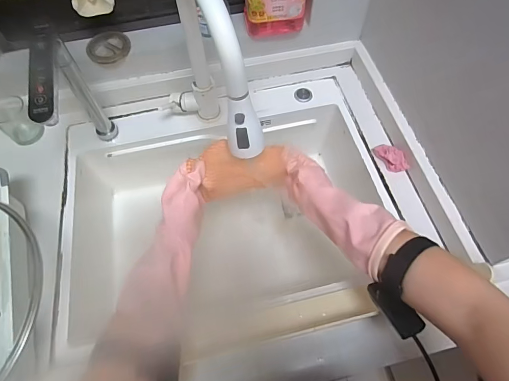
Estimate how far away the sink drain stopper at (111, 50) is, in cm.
68.6
